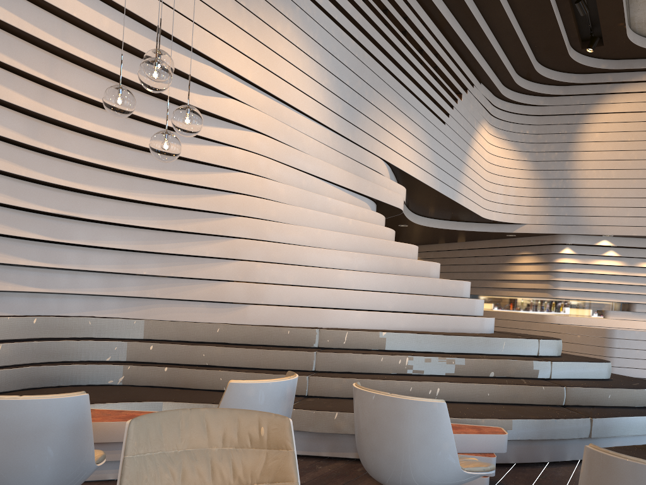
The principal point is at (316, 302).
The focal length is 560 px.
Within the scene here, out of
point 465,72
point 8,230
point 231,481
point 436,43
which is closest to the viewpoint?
point 231,481

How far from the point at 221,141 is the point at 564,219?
863 cm

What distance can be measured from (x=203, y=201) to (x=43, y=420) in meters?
2.68

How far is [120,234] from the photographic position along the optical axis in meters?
4.20

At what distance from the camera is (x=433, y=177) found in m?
8.24

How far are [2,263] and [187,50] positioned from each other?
75.9 inches

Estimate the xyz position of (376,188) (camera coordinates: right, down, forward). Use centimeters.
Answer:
(69, -132, 644)

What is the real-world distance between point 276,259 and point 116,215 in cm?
135

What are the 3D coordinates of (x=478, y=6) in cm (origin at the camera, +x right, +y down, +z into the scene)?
(239, -437, 821)

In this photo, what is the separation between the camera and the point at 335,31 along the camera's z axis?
560 centimetres

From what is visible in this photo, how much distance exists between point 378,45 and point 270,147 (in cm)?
265

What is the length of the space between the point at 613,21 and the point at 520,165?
2864 millimetres

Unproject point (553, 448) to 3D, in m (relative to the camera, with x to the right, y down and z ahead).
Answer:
(1.84, 1.13, 4.32)

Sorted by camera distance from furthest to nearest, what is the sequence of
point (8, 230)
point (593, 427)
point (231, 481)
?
1. point (593, 427)
2. point (8, 230)
3. point (231, 481)

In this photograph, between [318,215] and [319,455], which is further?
[318,215]

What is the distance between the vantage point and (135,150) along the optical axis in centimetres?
400

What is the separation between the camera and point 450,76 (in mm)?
8691

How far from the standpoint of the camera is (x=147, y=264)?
439 cm

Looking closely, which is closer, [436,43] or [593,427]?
[593,427]

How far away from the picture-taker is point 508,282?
41.2ft

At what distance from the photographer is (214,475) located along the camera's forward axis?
1.91m

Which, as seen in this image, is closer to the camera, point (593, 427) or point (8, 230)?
point (8, 230)

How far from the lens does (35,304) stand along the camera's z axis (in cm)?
405
